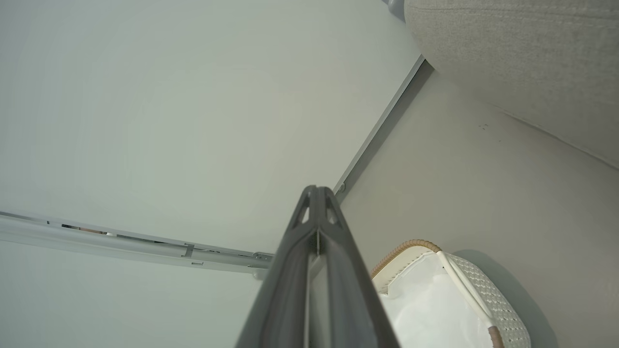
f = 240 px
If I'm looking through this camera, how far away is the spot at pixel <154, 25>? In mm, please. 512 millimetres
need distance the spot at pixel <53, 14> to the spot at pixel <43, 282>
In mm, please. 636 millimetres
Is the camera more than 430 millimetres away from the spot at pixel <272, 22>? Yes or no? yes
Which is the closer of the two, the spot at pixel <43, 282> or the spot at pixel <53, 14>? the spot at pixel <53, 14>
